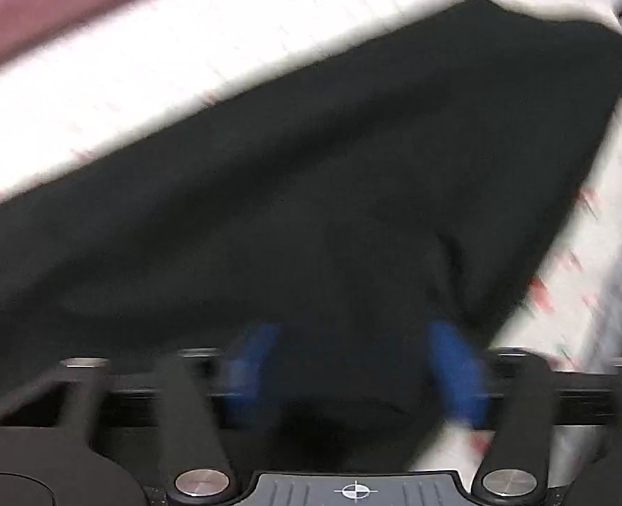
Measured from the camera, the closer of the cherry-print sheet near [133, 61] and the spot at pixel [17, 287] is the spot at pixel [17, 287].
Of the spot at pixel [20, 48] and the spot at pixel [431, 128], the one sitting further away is the spot at pixel [20, 48].
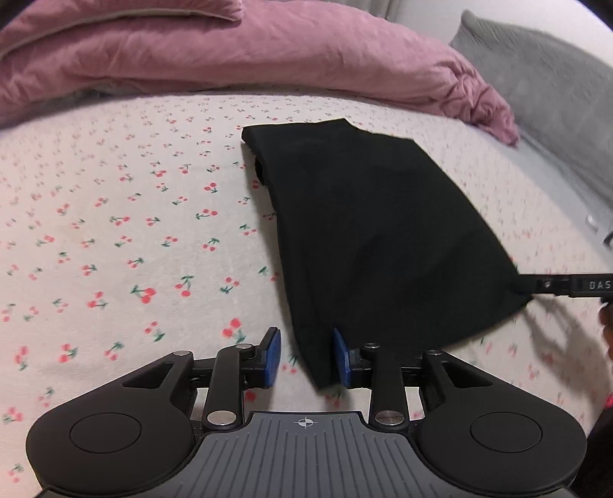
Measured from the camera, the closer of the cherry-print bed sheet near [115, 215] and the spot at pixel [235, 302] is the spot at pixel [235, 302].
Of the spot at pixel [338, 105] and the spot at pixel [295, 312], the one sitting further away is the spot at pixel [338, 105].
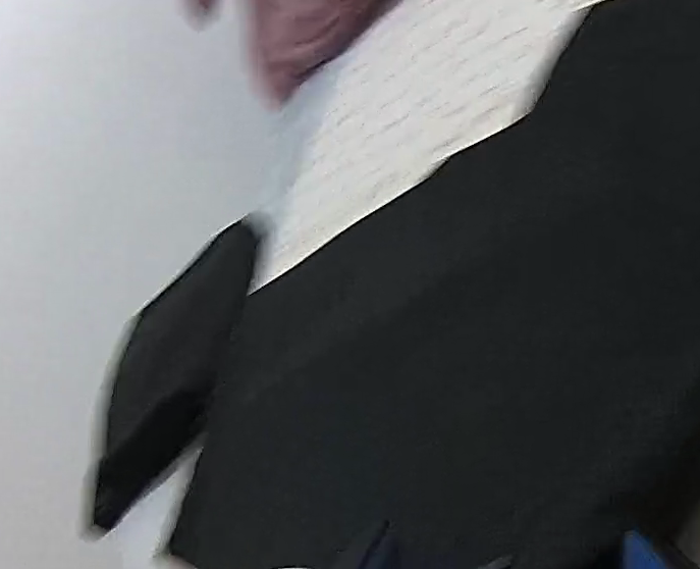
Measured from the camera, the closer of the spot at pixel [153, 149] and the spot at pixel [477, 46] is the spot at pixel [477, 46].
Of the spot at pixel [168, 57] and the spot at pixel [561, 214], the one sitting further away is the spot at pixel [168, 57].
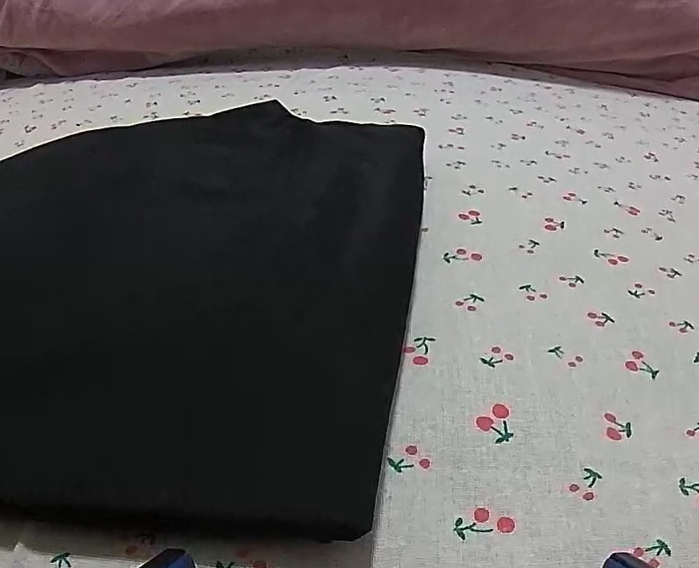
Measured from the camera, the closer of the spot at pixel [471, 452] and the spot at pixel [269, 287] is the spot at pixel [471, 452].
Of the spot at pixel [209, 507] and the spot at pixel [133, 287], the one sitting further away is the spot at pixel [133, 287].
